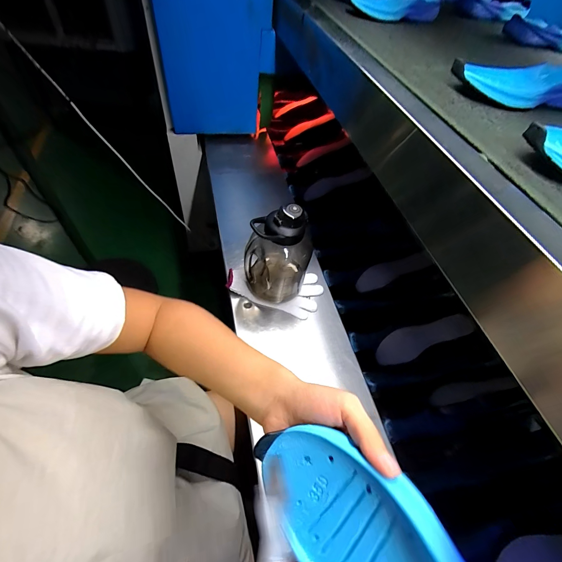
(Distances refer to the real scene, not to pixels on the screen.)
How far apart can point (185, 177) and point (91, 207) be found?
15.69 inches

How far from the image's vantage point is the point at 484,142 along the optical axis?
1.175 ft

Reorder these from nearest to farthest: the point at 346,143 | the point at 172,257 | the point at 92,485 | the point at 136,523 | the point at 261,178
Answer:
the point at 92,485 → the point at 136,523 → the point at 261,178 → the point at 346,143 → the point at 172,257

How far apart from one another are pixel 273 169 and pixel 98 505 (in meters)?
1.039

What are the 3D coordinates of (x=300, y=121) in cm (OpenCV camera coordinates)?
(8.8, -70.3, 129.3)

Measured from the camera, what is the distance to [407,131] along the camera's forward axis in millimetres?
1148

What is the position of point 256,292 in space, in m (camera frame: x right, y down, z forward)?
(-0.054, 0.026, 0.656)

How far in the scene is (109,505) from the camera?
0.674 ft

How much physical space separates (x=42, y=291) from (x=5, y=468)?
0.359ft

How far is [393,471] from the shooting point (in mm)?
187

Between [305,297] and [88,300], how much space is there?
0.500 m

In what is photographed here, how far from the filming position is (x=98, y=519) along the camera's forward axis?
19.1 cm

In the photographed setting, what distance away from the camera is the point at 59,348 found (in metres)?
0.215

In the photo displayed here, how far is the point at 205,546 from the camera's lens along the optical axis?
0.353 m

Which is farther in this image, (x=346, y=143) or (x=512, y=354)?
(x=346, y=143)

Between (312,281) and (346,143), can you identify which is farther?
(346,143)

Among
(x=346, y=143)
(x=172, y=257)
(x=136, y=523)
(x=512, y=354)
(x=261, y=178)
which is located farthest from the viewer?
(x=172, y=257)

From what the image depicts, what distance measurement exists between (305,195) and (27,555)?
3.436 feet

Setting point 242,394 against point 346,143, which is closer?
point 242,394

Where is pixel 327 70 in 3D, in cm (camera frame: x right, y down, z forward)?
(10.2, -45.9, 64.1)

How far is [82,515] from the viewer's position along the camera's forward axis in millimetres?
180

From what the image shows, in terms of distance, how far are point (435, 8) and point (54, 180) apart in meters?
1.263

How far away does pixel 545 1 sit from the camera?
98.7 cm
